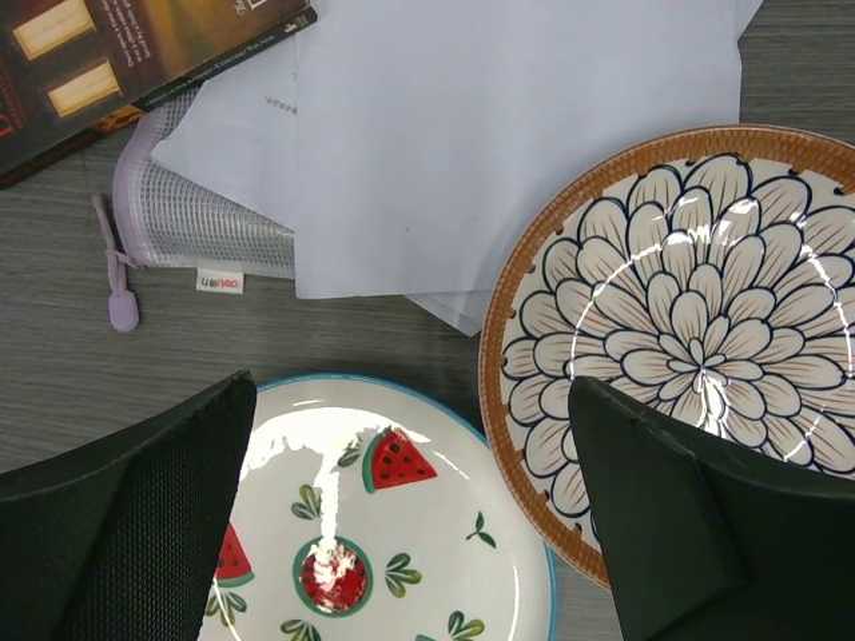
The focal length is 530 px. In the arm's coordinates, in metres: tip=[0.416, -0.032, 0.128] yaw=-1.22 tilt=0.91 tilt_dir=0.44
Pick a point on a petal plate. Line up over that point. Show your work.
Petal plate: pixel (695, 359)
Going straight down, the gripper lands at: (444, 367)
Offset right in the picture ≈ 0.116 m
Offset up in the picture ≈ 0.005 m
Picture right, in the arm's axes = (cos(yaw), sin(yaw)) = (cos(-1.22), sin(-1.22)) = (0.344, -0.939)
Picture up, in the arm's axes = (-sin(yaw), cos(yaw)) = (0.939, 0.344)
Move = offset right × picture right + offset up × picture up = 0.116 × (0.344, -0.939) + 0.005 × (0.939, 0.344) = (0.045, -0.107) m
Target = tip + move = (0.416, -0.032) + (0.045, -0.107) = (0.461, -0.139) m
Length of the move = √(0.045² + (-0.107)²) = 0.116 m
Lined up before the move (within 0.02 m)? 0.116 ≥ 0.02, so no
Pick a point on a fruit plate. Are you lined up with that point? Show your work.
Fruit plate: pixel (388, 521)
Going straight down, the gripper lands at: (444, 367)
Offset right in the picture ≈ -0.027 m
Offset up in the picture ≈ -0.075 m
Picture right, in the arm's axes = (cos(yaw), sin(yaw)) = (cos(-1.22), sin(-1.22)) = (0.344, -0.939)
Picture up, in the arm's axes = (-sin(yaw), cos(yaw)) = (0.939, 0.344)
Move = offset right × picture right + offset up × picture up = -0.027 × (0.344, -0.939) + (-0.075) × (0.939, 0.344) = (-0.080, 0.000) m
Target = tip + move = (0.416, -0.032) + (-0.080, 0.000) = (0.336, -0.032) m
Length of the move = √((-0.080)² + 0.000²) = 0.080 m
Lined up (within 0.02 m)? 0.080 ≥ 0.02, so no
